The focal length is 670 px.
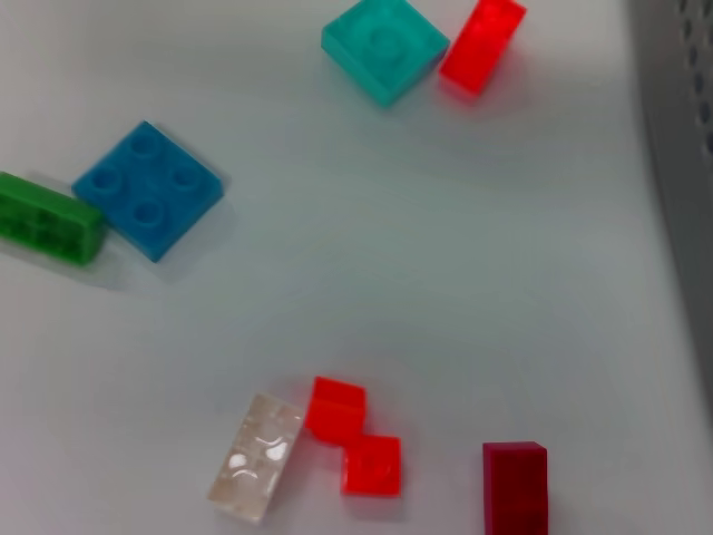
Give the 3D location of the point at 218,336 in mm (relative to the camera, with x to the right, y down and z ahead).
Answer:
(-42, 19, 198)

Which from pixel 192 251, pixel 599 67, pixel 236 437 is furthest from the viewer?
pixel 599 67

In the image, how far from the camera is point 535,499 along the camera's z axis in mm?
182

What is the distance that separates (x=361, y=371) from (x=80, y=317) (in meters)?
0.082

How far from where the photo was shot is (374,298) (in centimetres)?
20.9

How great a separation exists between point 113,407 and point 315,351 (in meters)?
0.058

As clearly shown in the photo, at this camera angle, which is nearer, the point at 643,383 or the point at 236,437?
the point at 236,437

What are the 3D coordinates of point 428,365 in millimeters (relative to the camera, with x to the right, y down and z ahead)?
(20, 28, 204)

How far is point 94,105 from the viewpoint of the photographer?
0.217 meters

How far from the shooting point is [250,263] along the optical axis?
0.207m

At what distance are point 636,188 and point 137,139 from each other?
0.165 metres

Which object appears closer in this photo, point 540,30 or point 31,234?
point 31,234

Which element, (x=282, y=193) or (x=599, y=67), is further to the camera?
(x=599, y=67)

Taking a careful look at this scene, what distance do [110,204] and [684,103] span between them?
17.5 cm

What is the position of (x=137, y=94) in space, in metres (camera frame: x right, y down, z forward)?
(-0.073, -0.058, 0.221)

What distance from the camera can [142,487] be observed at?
181mm

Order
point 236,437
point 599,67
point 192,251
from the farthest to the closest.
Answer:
point 599,67, point 192,251, point 236,437

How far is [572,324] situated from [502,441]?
0.045m

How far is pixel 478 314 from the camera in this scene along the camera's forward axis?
0.211m

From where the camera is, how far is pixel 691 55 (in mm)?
206

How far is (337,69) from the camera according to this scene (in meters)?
0.235

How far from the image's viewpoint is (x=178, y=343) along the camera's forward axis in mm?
196
